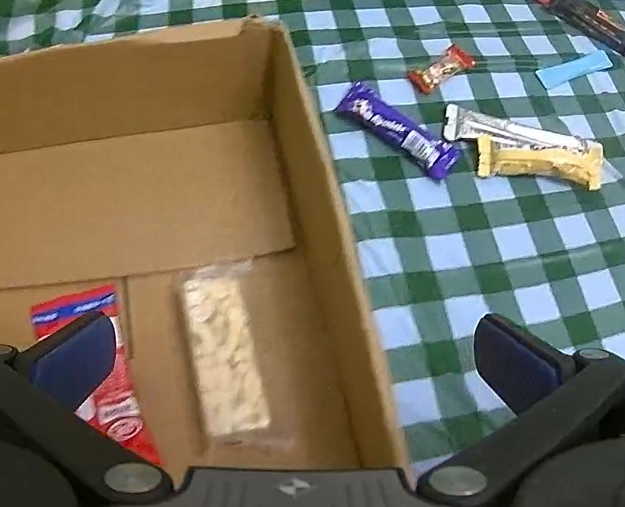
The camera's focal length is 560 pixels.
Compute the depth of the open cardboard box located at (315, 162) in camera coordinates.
331 millimetres, roughly.
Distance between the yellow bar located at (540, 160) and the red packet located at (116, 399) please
About 390 millimetres.
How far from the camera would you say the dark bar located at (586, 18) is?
Its depth is about 560 millimetres.
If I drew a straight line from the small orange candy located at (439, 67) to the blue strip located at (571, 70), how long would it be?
Close to 164 millimetres.
